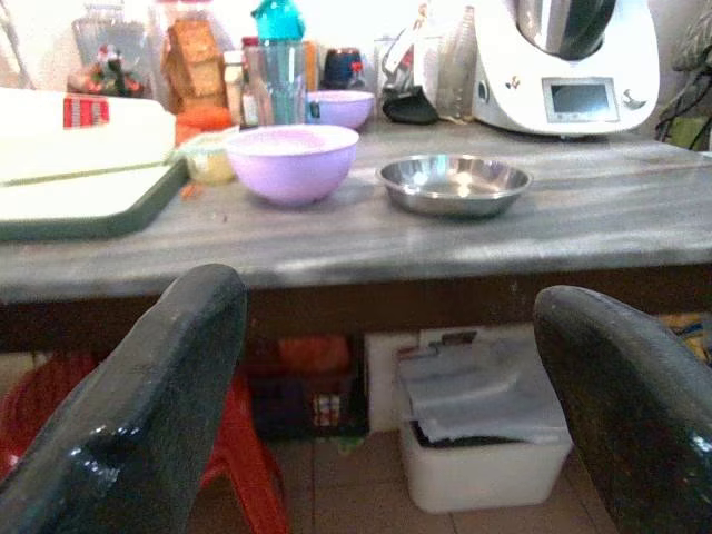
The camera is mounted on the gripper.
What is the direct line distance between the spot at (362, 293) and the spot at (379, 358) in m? 0.628 meters or so.
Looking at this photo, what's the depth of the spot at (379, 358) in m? The camera is 0.970 meters from the spot at (379, 358).
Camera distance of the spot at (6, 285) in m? The spot at (6, 285) sits about 0.336 meters away.
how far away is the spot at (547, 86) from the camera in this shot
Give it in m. Roughly 0.728 meters.
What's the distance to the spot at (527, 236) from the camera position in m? It's about 0.393 meters away.
